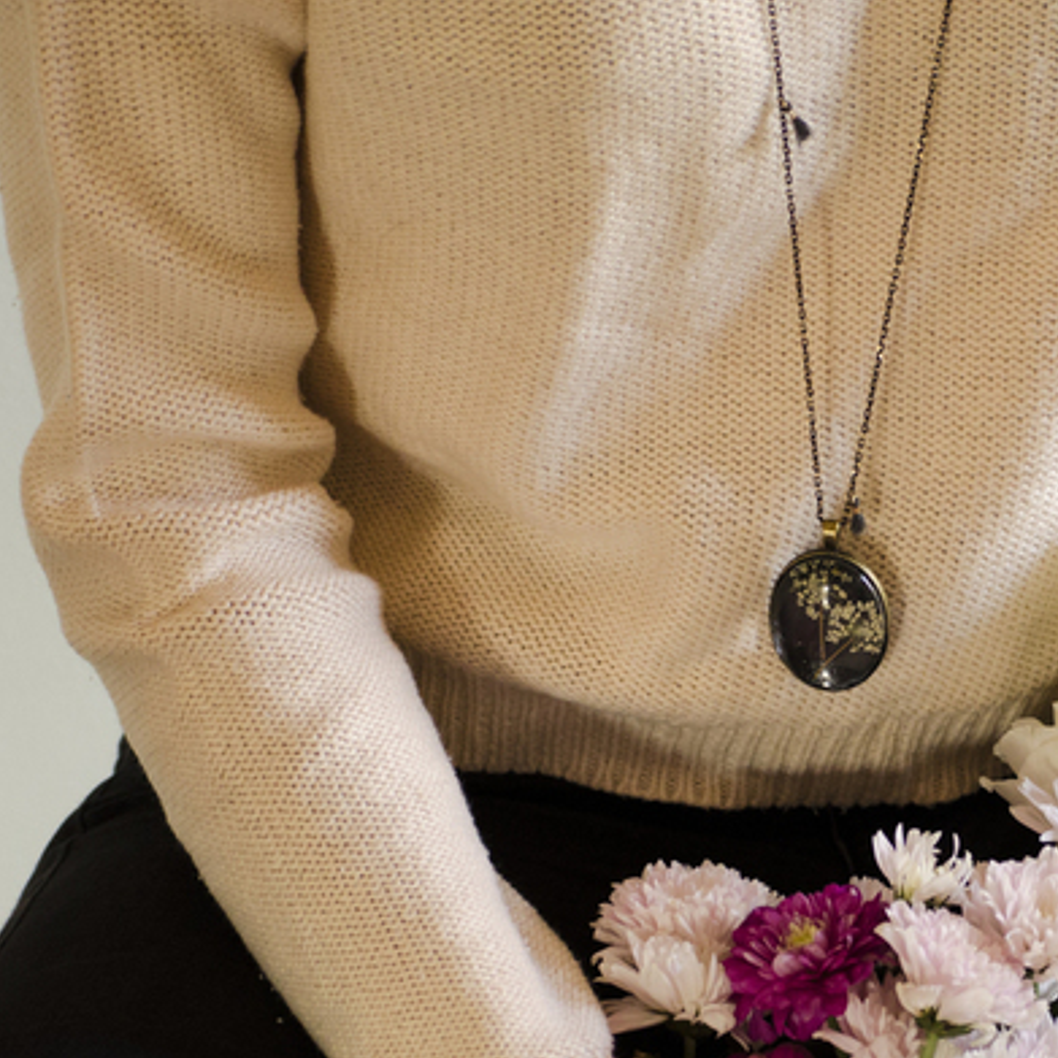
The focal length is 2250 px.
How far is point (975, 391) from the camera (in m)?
0.869
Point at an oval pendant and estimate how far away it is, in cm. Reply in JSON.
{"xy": [829, 621], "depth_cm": 88.0}
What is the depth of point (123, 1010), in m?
0.847
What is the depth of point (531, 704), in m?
0.957
